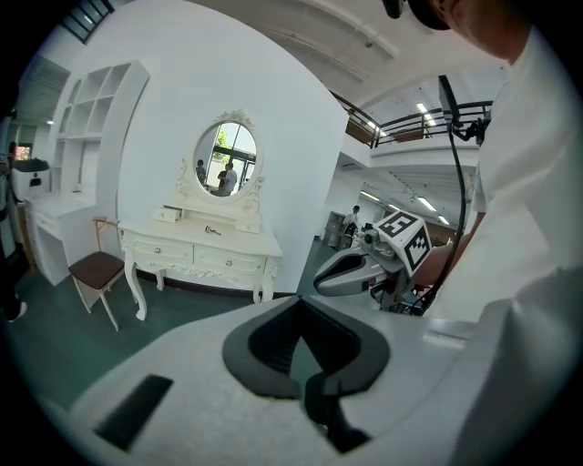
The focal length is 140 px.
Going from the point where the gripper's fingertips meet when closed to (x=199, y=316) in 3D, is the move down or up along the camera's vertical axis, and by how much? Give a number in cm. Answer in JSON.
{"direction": "down", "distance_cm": 71.1}

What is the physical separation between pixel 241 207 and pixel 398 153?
338.4cm

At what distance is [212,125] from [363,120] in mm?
3642

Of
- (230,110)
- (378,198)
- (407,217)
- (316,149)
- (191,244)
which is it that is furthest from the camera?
(378,198)

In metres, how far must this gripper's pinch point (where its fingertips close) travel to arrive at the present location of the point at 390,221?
0.196

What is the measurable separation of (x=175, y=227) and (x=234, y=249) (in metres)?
0.446

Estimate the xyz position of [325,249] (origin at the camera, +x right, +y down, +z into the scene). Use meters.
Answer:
(0.815, 0.472, 3.566)

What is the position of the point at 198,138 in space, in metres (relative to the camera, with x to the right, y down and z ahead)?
(-0.739, -0.715, 0.803)

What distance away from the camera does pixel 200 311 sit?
3.402 ft

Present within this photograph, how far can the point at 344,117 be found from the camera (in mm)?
1125

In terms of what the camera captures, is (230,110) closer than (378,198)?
Yes

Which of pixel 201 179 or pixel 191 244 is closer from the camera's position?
pixel 191 244

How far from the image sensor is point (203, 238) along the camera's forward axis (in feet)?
2.368

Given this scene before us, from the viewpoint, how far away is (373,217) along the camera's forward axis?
4.813 metres

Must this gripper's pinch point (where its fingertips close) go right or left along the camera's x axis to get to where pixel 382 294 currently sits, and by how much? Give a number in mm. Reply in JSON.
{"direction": "right", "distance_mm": 142}

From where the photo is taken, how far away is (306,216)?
4.309 feet

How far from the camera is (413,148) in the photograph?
197.4 cm

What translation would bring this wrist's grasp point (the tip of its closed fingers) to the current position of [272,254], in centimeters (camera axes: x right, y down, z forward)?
(-14.1, 8.2, 70.8)

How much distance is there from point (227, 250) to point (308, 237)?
2.775ft

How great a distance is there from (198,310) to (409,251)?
154.9cm

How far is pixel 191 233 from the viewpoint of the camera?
2.370ft

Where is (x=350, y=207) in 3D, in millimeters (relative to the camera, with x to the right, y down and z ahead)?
(1778, -805, 4199)

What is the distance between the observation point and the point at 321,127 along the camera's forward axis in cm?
109.0

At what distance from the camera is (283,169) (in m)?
1.110

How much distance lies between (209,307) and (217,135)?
155.7 cm

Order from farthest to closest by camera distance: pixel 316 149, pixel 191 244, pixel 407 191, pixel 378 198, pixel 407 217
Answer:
pixel 378 198 > pixel 407 191 > pixel 316 149 > pixel 191 244 > pixel 407 217
